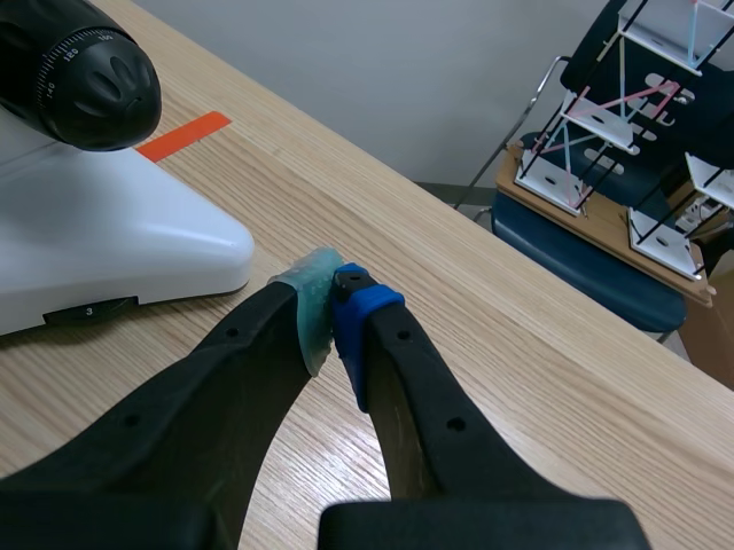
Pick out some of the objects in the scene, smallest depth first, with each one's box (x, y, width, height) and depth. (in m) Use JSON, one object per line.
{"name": "white microscope", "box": [0, 0, 253, 335], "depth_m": 0.222}
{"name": "orange tape strip", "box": [136, 111, 96, 52], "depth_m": 0.359}
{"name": "dark blue chair", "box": [561, 0, 173, 173], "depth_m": 0.930}
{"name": "dark blue chair", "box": [491, 194, 196, 143], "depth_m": 0.934}
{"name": "brown wooden board", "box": [497, 146, 215, 161], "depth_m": 1.027}

